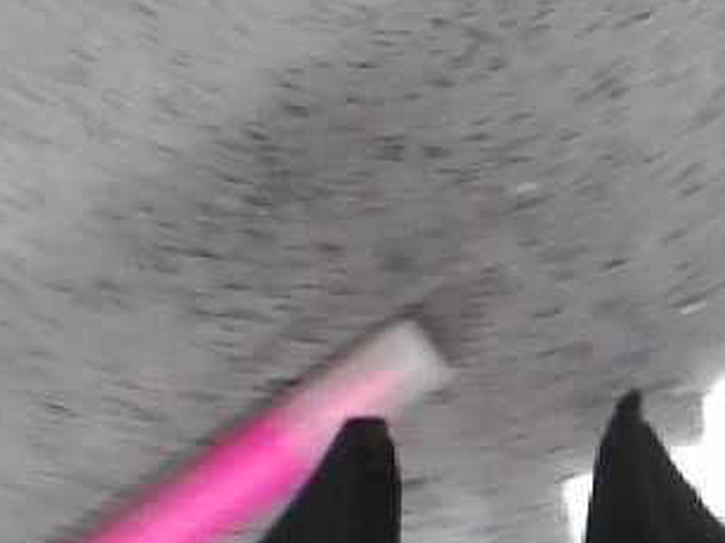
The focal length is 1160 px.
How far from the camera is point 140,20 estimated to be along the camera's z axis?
26.4cm

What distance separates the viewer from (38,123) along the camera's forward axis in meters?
0.266

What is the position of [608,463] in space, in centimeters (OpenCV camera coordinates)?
(2.4, 1.9, 11.3)

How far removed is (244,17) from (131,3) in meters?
0.025

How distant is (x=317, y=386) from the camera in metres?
0.249

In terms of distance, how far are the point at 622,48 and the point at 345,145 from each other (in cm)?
6.5

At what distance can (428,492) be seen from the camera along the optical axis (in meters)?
0.257

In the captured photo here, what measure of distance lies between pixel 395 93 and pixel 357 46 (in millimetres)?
14

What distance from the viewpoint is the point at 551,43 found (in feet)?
0.832

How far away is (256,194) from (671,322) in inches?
3.77

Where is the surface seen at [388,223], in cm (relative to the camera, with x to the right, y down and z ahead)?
(0.6, -1.1, 25.8)

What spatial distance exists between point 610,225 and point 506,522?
0.223 feet

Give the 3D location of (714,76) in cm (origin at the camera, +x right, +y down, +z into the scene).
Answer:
(7.8, -4.3, 25.0)

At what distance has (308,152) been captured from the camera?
0.260 m

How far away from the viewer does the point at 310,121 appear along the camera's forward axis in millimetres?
260

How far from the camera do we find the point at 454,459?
0.256 metres

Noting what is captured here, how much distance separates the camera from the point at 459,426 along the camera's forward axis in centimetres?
25.6

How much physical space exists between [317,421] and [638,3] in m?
0.115
